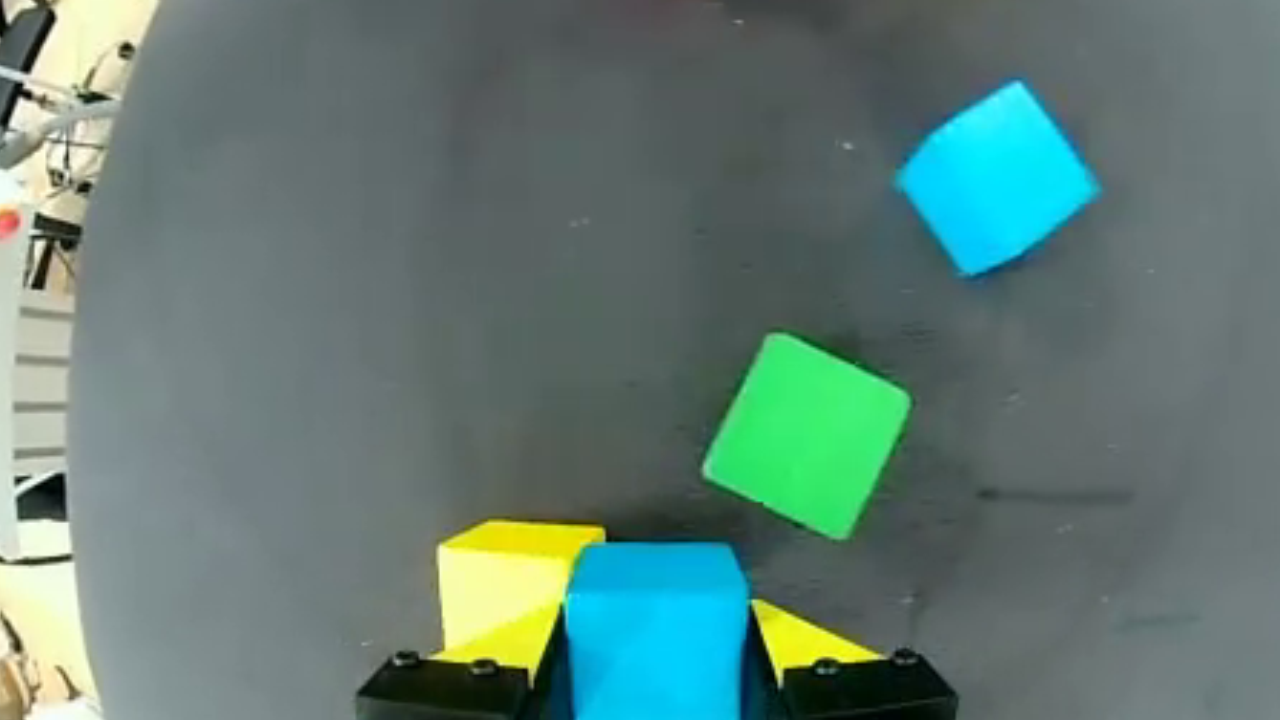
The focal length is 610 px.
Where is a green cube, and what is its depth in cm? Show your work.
Position in the image: (810, 431)
Edges: (773, 508), (843, 363)
Span in pixels = √((843 − 773)² + (508 − 363)²) = 161 px
Real span ≈ 2.9 cm
Depth = focal length × real span / span in pixels = 610 × 2.9 / 161 = 11.0 cm
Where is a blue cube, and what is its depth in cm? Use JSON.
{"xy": [994, 179], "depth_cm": 10.5}
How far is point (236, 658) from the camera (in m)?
0.152
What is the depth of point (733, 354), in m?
0.138
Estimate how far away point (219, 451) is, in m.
0.152
